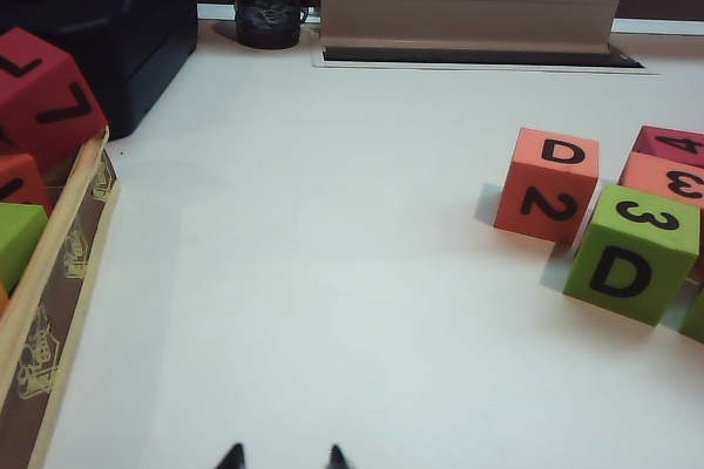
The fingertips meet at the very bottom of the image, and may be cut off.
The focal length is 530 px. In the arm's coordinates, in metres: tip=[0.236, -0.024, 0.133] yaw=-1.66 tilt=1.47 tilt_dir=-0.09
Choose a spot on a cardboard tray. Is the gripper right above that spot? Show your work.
Cardboard tray: at (36, 320)
Where the gripper would land: below the picture
Gap right in the picture ≈ -0.114 m
Gap up in the picture ≈ 0.106 m
Picture right, in the arm's axes = (cos(yaw), sin(yaw)) = (cos(-1.66), sin(-1.66)) = (-0.089, -0.996)
Picture up, in the arm's axes = (-sin(yaw), cos(yaw)) = (0.996, -0.089)
Move = gap right · picture right + gap up · picture up = -0.114 · (-0.089, -0.996) + 0.106 · (0.996, -0.089) = (0.116, 0.104) m
New position = tip + move = (0.236, -0.024) + (0.116, 0.104) = (0.352, 0.080) m
Length of the move = √(0.116² + 0.104²) = 0.156 m
Lined up (within 0.02 m)? 0.156 ≥ 0.02, so no
